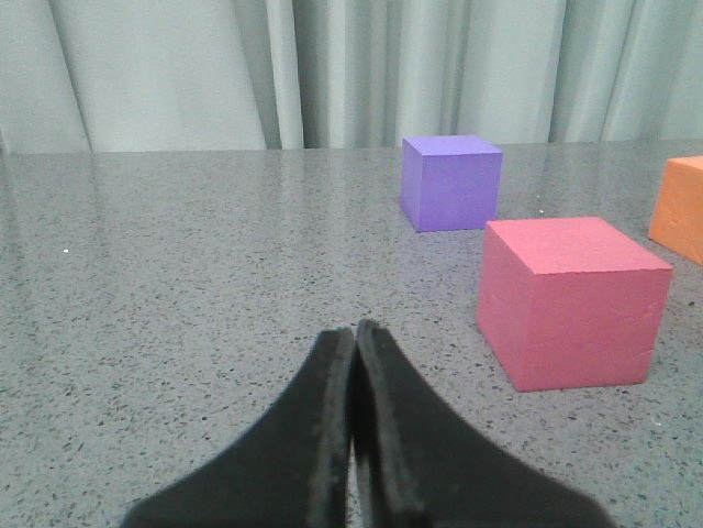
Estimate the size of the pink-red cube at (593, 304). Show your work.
Actual span ≈ 8.4 cm
Edge pixels: (478, 304), (665, 304)
Apparent span = 665 - 478 = 187 px
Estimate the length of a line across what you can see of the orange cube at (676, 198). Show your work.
Actual span ≈ 6.5 cm
Edge pixels: (676, 157), (676, 252)
Apparent span = 252 - 157 = 95 px
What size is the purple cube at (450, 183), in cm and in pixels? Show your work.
Actual span ≈ 7.9 cm
Edge pixels: (401, 183), (500, 183)
Apparent span = 500 - 401 = 99 px
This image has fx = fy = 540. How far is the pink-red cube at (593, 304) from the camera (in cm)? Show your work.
Distance from the camera = focal length * actual span / apparent span = 540 * 8.4 / 187 = 24.3 cm
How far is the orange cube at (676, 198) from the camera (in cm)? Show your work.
Distance from the camera = focal length * actual span / apparent span = 540 * 6.5 / 95 = 36.9 cm
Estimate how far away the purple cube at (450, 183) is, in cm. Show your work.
Distance from the camera = focal length * actual span / apparent span = 540 * 7.9 / 99 = 43.1 cm
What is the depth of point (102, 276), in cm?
33.9
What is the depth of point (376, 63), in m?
0.641
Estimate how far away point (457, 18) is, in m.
0.633
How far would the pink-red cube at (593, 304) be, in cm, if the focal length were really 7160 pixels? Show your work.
Distance from the camera = focal length * actual span / apparent span = 7160 * 8.4 / 187 = 321.6 cm
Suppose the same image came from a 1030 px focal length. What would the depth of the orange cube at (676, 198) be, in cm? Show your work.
Distance from the camera = focal length * actual span / apparent span = 1030 * 6.5 / 95 = 70.5 cm
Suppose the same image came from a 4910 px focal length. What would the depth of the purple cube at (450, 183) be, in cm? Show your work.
Distance from the camera = focal length * actual span / apparent span = 4910 * 7.9 / 99 = 391.8 cm
